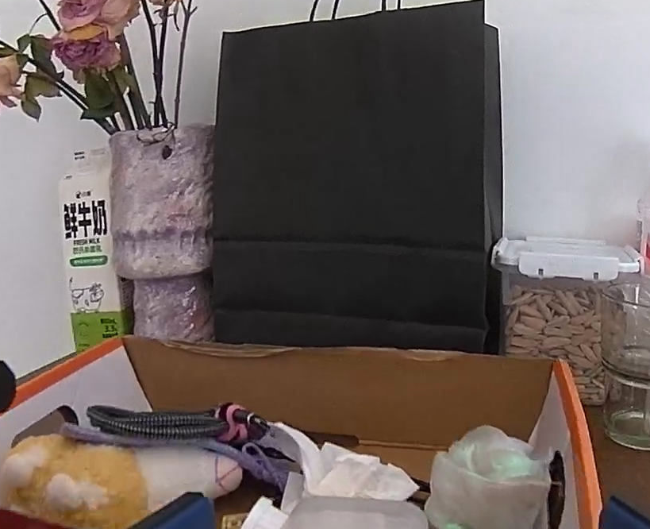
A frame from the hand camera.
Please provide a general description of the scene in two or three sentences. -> An open cardboard box with orange edges occupies the foreground and holds assorted items, including a coiled black cable, crumpled white tissue and a soft yellow and white object. Behind it stand a milk carton, a mottled purple vase of pink flowers, a large black paper bag, a clear storage container and glassware. The background is a plain, pale wall.
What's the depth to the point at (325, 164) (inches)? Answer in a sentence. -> By my estimate, the point at (325, 164) is 19.5 inches from the camera.
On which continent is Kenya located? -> Kenya is located in Africa.
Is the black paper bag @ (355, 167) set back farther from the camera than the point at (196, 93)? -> No.
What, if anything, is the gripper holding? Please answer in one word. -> Nothing
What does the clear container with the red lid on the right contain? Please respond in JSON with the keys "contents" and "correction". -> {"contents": "many small, elongated, pale tan pieces", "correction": "The lid of the container is white, not red."}
